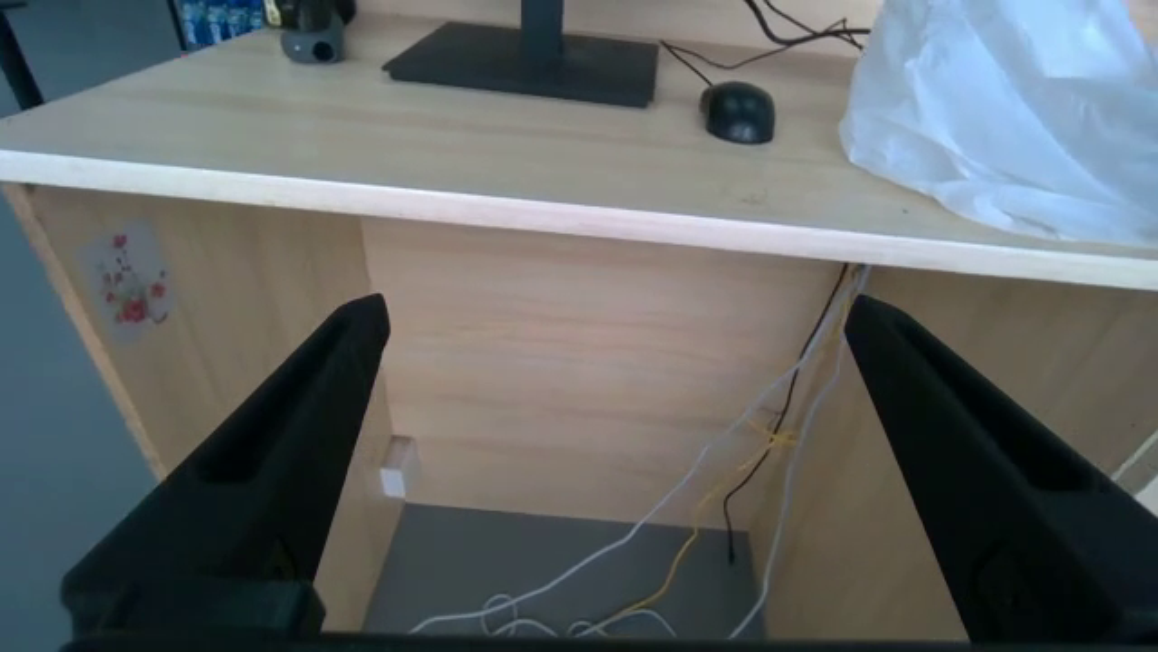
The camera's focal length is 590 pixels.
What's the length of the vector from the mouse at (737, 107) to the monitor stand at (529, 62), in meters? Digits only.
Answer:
0.194
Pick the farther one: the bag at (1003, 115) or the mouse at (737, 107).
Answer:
mouse
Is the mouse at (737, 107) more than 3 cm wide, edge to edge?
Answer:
yes
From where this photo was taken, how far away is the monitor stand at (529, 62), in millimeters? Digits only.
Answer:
511
